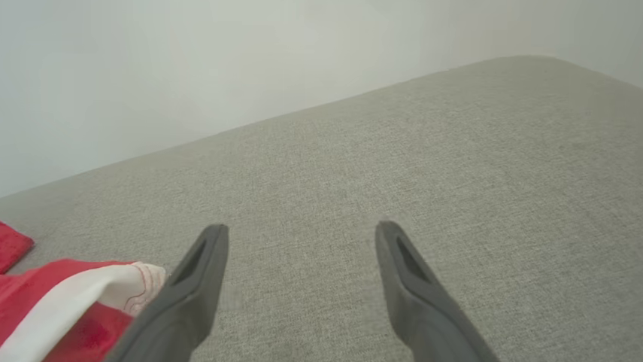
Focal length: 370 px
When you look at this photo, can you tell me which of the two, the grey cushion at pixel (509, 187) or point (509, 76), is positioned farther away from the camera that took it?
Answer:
point (509, 76)
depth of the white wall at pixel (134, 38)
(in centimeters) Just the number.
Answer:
54
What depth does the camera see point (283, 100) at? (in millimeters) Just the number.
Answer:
604
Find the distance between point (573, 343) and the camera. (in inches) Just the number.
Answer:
6
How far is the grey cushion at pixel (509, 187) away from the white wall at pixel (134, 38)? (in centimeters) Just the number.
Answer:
53
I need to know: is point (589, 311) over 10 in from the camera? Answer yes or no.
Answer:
no
